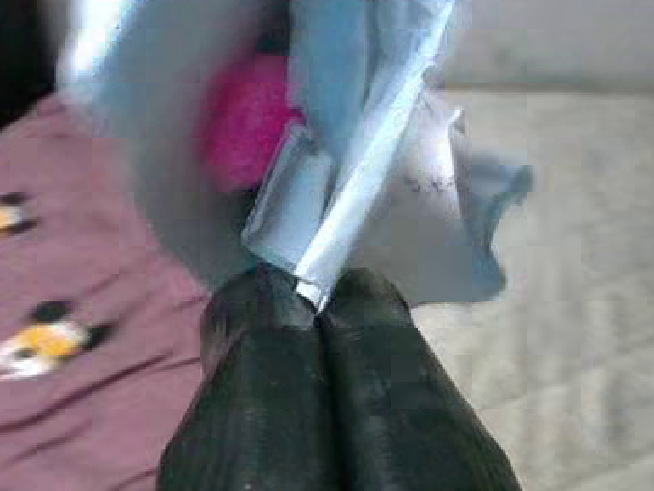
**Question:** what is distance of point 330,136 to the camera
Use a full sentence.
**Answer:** The range from the camera to point 330,136 is 9.9 cm.

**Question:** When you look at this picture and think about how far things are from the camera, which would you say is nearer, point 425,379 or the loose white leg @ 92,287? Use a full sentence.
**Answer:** I can't answer that: there isn't a loose white leg in the photo.

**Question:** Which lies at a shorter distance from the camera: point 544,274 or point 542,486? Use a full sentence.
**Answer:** Weighing point 544,274 against point 542,486 for camera distance, the nearer is point 542,486.

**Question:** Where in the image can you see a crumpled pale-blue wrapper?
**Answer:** 289,72

